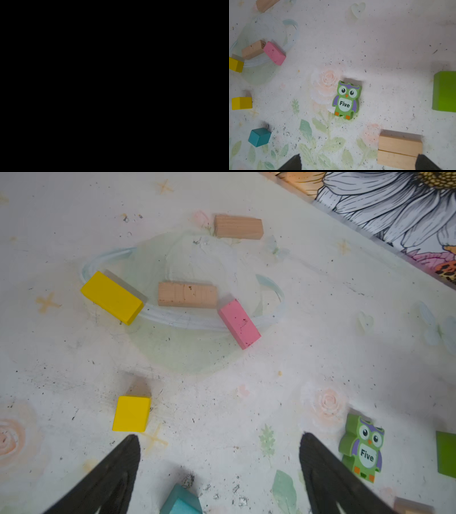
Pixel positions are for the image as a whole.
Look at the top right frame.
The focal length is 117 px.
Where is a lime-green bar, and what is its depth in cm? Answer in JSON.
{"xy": [446, 91], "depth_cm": 18.5}
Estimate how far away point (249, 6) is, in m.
0.354
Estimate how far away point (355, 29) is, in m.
0.261
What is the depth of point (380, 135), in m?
0.227
